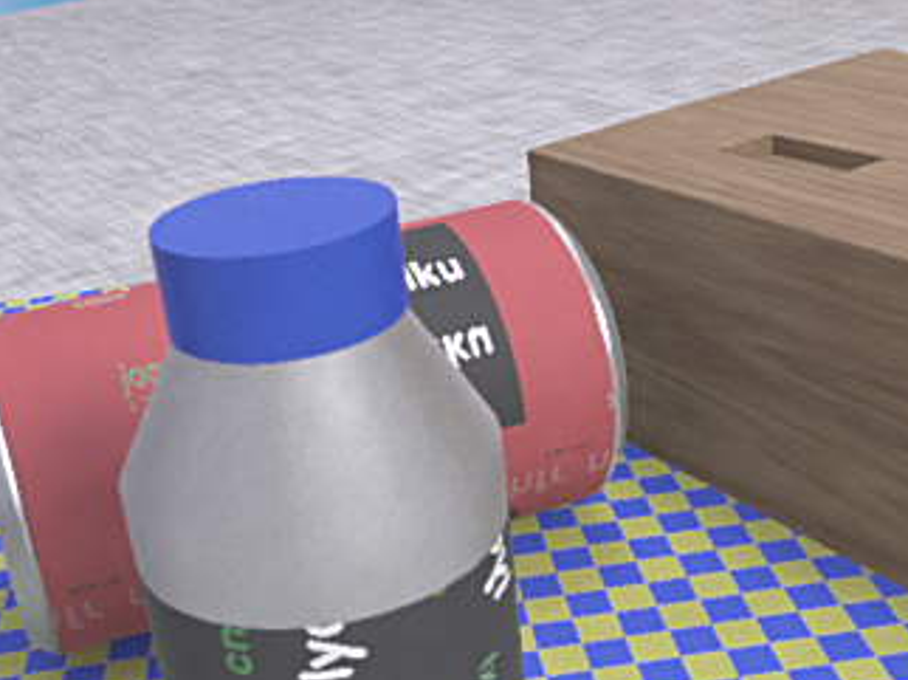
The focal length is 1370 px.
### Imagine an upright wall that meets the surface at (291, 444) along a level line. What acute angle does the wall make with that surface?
30°.

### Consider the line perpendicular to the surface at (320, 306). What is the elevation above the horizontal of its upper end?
0°.

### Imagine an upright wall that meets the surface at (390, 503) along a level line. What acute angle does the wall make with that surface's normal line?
60°.

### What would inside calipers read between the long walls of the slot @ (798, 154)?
0.017 meters.

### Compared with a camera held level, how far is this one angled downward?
23°.

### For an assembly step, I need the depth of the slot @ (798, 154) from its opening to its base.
0.005 meters.

